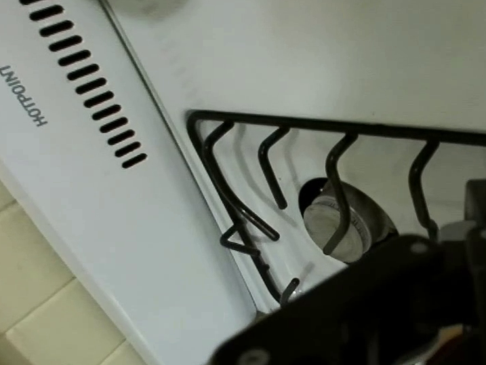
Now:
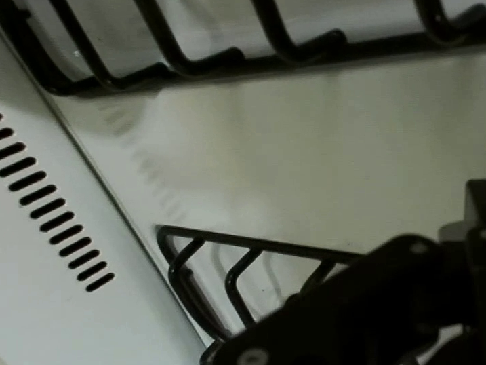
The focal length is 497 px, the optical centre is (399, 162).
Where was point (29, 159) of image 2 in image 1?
[76, 37]
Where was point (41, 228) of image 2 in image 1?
[84, 103]
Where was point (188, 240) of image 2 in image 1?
[217, 123]
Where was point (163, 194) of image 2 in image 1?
[199, 76]
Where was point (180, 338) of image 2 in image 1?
[201, 221]
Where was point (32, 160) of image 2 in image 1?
[79, 38]
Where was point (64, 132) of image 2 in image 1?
[105, 15]
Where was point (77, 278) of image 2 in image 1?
[115, 154]
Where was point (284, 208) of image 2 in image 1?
[315, 84]
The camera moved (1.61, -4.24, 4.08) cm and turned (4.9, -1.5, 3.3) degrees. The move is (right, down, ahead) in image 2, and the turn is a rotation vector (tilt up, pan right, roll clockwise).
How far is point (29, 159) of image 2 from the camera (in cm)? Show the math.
Match in image 1: (76, 37)
Lens distortion: small
With the camera's turn undone = (76, 37) rotated by (-4.9, 1.5, -3.3) degrees = (94, 101)
Parallax in x = 94 - 29 = 65 px
Pixels from centre = 94 - 399 = -305 px
Depth = (focal length * move right - pixels from centre * move ahead) / parallax = (497 * 1.61 - (-305) * 4.08) / 65 = (800.17 - (-1244.4)) / 65 = 2044.57 / 65 = 31.5 cm
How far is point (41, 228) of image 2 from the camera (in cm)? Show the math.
Match in image 1: (84, 103)
Lens distortion: small
With the camera's turn undone = (84, 103) rotated by (-4.9, 1.5, -3.3) degrees = (102, 164)
Parallax in y = 164 - 228 = -64 px
Pixels from centre = 164 - 162 = 2 px
Depth = (focal length * move down - pixels from centre * move ahead) / parallax = (497 * (-4.24) - 2 * 4.08) / (-64) = (-2107.28 - 8.16) / (-64) = -2115.44 / (-64) = 33.1 cm
